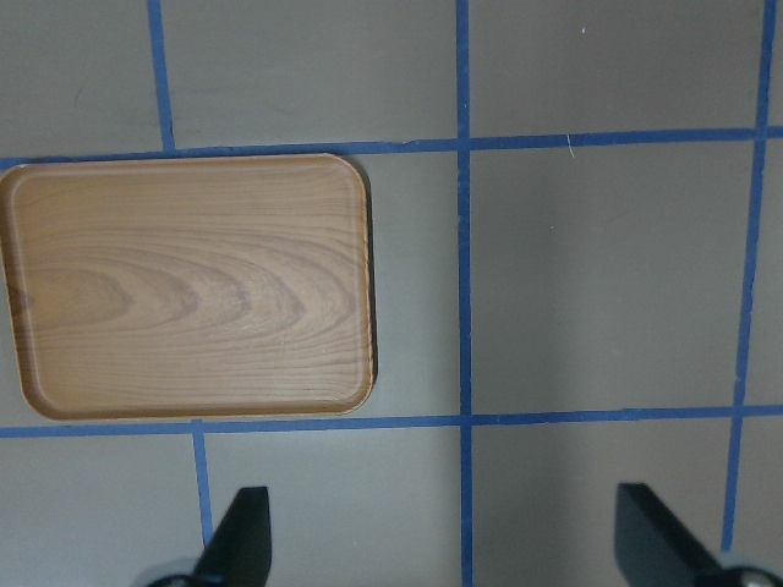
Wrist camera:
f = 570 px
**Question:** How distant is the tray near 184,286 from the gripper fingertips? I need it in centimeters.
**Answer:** about 38.6 cm

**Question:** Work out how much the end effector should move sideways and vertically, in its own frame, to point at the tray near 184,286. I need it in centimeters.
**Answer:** 19.4 cm left / 3.0 cm up

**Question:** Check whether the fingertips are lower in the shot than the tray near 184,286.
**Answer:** yes

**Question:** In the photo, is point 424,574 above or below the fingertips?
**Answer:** below

